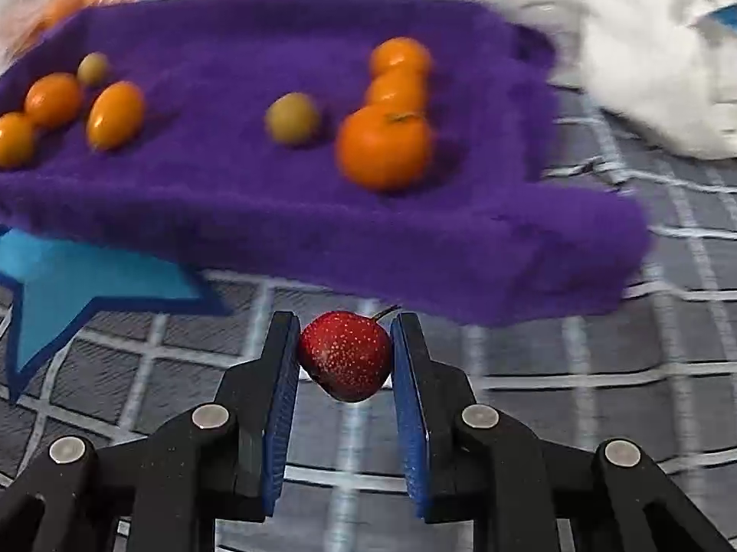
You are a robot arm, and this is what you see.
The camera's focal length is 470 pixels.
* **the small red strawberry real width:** 2cm
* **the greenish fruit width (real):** 3cm
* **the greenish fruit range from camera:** 24cm
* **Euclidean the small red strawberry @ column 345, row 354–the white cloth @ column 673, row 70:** 24cm
